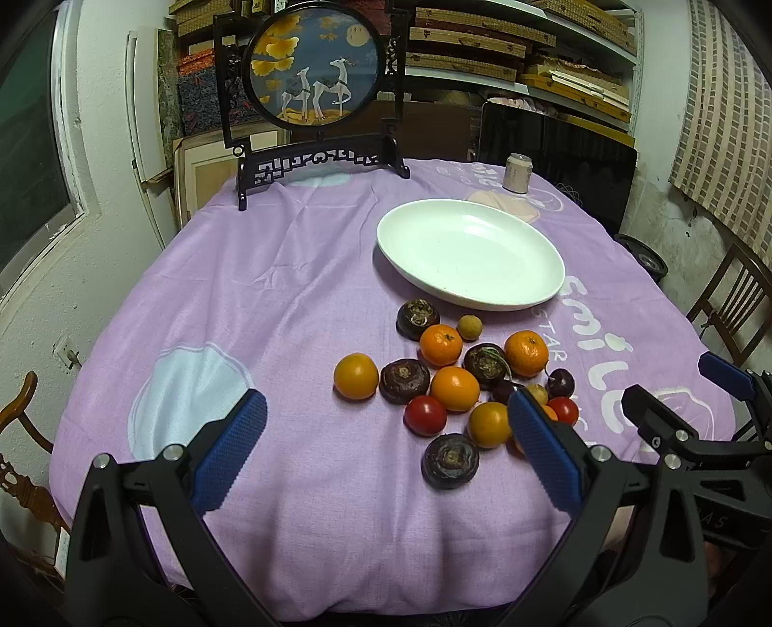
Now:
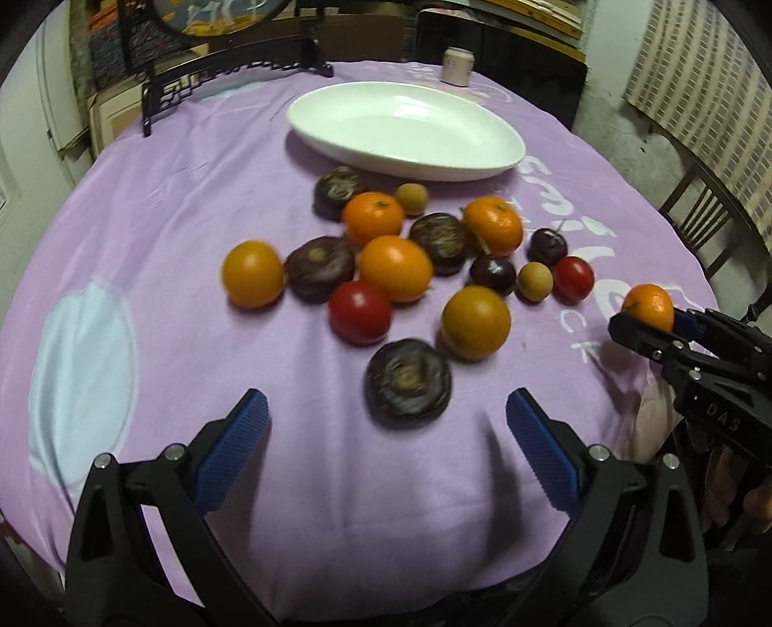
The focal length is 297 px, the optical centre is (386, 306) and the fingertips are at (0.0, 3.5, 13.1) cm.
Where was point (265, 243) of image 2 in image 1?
[368, 361]
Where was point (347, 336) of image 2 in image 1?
[416, 430]
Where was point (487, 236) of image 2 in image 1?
[519, 363]
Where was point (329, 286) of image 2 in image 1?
[409, 396]
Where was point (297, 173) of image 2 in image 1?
[383, 291]
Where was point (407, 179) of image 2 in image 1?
[469, 309]
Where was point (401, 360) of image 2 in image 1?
[449, 446]
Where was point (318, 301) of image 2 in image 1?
[399, 403]
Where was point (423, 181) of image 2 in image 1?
[480, 311]
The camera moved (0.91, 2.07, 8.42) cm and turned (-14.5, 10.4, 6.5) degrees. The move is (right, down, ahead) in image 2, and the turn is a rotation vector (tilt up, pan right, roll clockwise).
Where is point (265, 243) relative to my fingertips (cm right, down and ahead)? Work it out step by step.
Same point in image 1: (368, 361)
Lens distortion: too large to triangulate
Estimated depth ≈ 15.0 cm
Right of the camera ≈ -6.6 cm
Down from the camera ≈ -3.4 cm
Offset = (right, down, depth) − fingertips = (-6.6, -3.4, 15.0) − (0.0, 3.5, 13.1) = (-6.6, -6.9, 1.9) cm
Would closing now pinch that exact spot? no
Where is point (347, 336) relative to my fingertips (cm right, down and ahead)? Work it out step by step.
Same point in image 1: (416, 430)
Lens distortion: too large to triangulate
Estimated depth ≈ 14.1 cm
Right of the camera = (x − centre x) × depth ÷ focal length = (347 − 386) × 14.1 ÷ 297 = -1.9 cm
Down from the camera = (y − centre y) × depth ÷ focal length = (336 − 306) × 14.1 ÷ 297 = 1.4 cm
Offset = (right, down, depth) − fingertips = (-1.9, 1.4, 14.1) − (0.0, 3.5, 13.1) = (-1.9, -2.1, 1.0) cm
Would closing now pinch that exact spot? no
